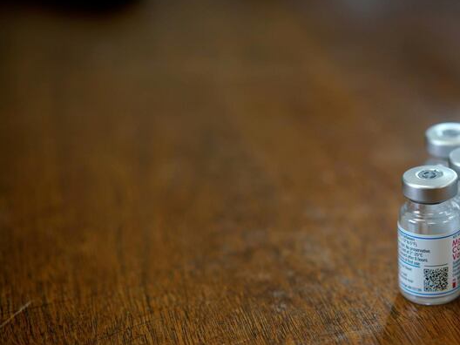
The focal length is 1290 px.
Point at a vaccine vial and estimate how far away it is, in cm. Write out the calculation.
Pixel: (429, 236)
Opposite edges: (430, 165), (430, 304)
Size in the image = 304 − 165 = 139 px
Real size ≈ 5.2 cm
Depth = focal length × real size / size in the image = 1290 × 5.2 / 139 = 48.3 cm
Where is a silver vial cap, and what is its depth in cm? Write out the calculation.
Pixel: (429, 184)
Opposite edges: (402, 185), (456, 183)
Size in the image = √((456 − 402)² + (185 − 183)²) = 54 px
Real size ≈ 2.0 cm
Depth = focal length × real size / size in the image = 1290 × 2.0 / 54 = 47.8 cm
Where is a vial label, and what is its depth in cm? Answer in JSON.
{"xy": [429, 263], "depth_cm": 47.7}
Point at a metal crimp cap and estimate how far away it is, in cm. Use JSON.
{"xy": [449, 138], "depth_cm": 50.9}
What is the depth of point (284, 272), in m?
0.53
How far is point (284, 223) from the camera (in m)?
0.57
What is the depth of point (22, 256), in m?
0.55
